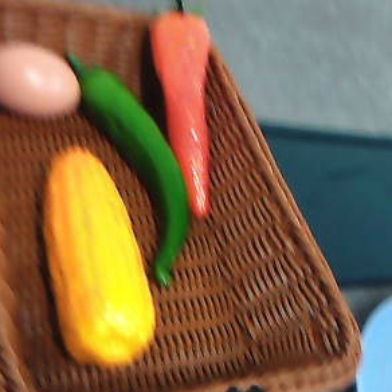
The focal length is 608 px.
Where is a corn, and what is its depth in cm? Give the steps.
Location: (97, 259)
Endpoints: (49, 264), (138, 248)
Size in the image = √((138 − 49)² + (264 − 248)²) = 90 px
Actual size ≈ 4.6 cm
Depth = focal length × actual size ÷ size in the image = 608 × 4.6 ÷ 90 = 31.1 cm
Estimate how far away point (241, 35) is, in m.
0.62
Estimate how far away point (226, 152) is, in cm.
42.1
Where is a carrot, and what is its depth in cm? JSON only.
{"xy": [184, 96], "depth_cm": 42.4}
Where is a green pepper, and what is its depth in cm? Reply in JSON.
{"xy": [136, 149], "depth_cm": 41.1}
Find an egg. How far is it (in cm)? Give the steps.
Location: (28, 78)
Endpoints: (29, 43), (29, 116)
Size in the image = 116 − 43 = 73 px
Actual size ≈ 4.6 cm
Depth = focal length × actual size ÷ size in the image = 608 × 4.6 ÷ 73 = 38.3 cm
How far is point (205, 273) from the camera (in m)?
0.39
